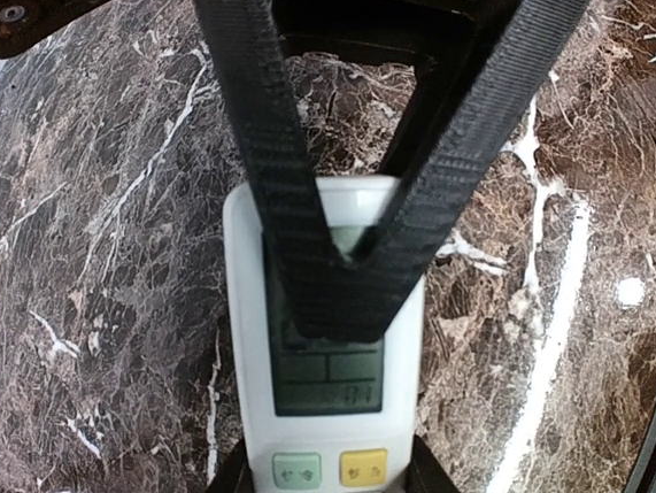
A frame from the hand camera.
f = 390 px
**Need to know the nearer one: the surface at (414,45) or the surface at (17,255).
[1] the surface at (414,45)
[2] the surface at (17,255)**
[1] the surface at (414,45)

**Need to know the nearer one: the surface at (286,460) or the surface at (182,353).
[1] the surface at (182,353)
[2] the surface at (286,460)**
[2] the surface at (286,460)

**Tell me the distance from the viewpoint to the surface at (541,110).
[1] 195mm
[2] 116mm**
[1] 195mm

**Quick one: depth of the surface at (641,149)?
[1] 176mm
[2] 115mm**
[1] 176mm

**I need the actual distance from the surface at (17,255) to the surface at (182,353), not the on-screen one.
[1] 99mm
[2] 388mm
[3] 50mm
[4] 196mm**
[4] 196mm

**Camera-to-surface at (214,397) range?
[1] 121mm
[2] 201mm
[3] 334mm**
[2] 201mm

